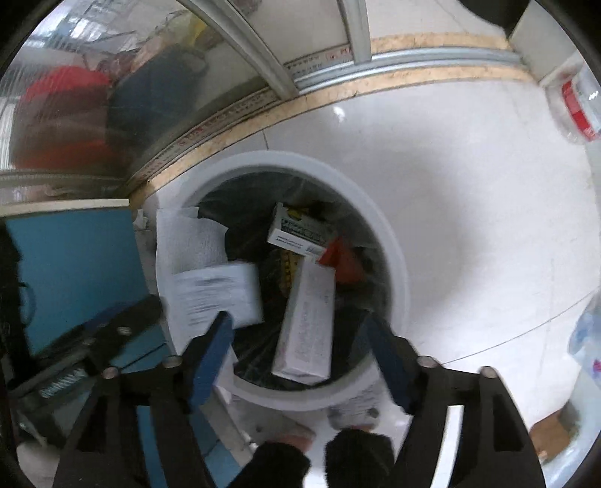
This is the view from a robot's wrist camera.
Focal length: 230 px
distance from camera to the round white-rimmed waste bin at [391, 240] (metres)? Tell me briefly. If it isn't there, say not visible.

The round white-rimmed waste bin at [391, 240] is at a depth of 0.136 m.

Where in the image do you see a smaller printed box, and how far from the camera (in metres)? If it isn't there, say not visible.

[297, 233], 0.284 m

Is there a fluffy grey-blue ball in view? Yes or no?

No

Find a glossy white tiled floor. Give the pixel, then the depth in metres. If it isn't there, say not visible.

[470, 225], 0.335 m

